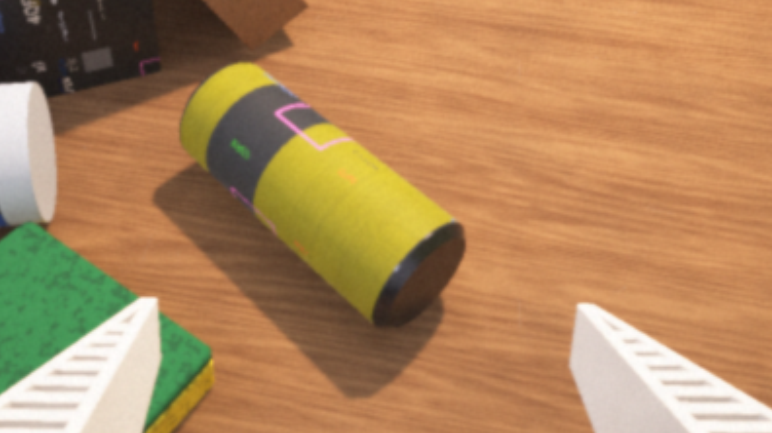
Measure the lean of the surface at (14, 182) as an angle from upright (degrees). Around 23 deg
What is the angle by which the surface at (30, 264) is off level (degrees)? Around 0 deg
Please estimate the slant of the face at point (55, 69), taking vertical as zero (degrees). Around 0 deg
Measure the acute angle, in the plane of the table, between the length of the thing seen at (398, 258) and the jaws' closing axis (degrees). Around 47 deg
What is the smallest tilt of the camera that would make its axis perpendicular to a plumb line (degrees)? Around 50 deg
